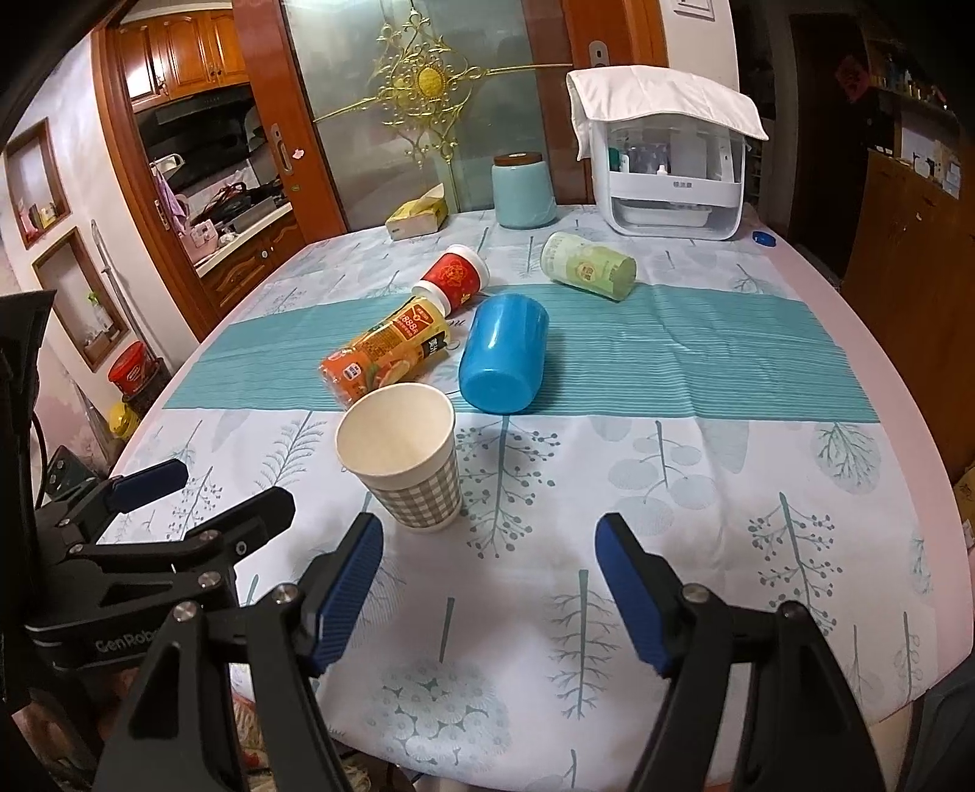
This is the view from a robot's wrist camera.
> Suppose the teal canister were placed in the blue cup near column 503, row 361's spot. Would it appear smaller in the camera image than it does now?
no
> Suppose a cable pulls the teal canister and the blue cup toward the lens at the same speed. Does the teal canister arrive first?
no
